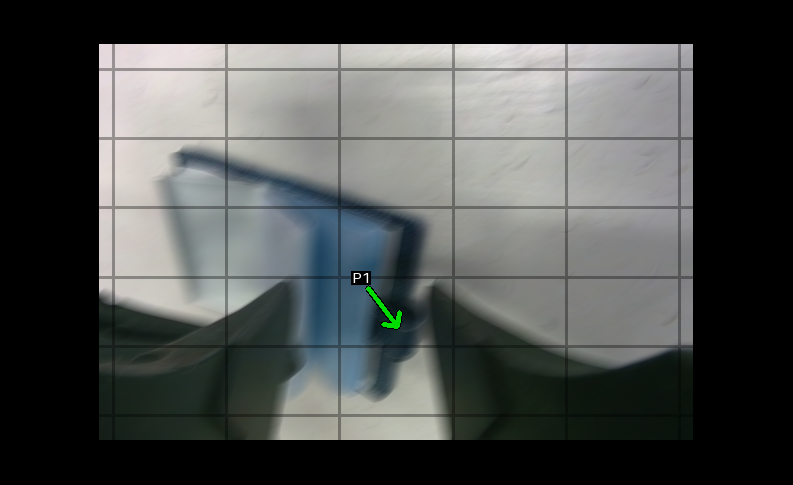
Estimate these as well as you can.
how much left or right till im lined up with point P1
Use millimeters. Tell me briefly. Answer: Should be 17 mm to the right.
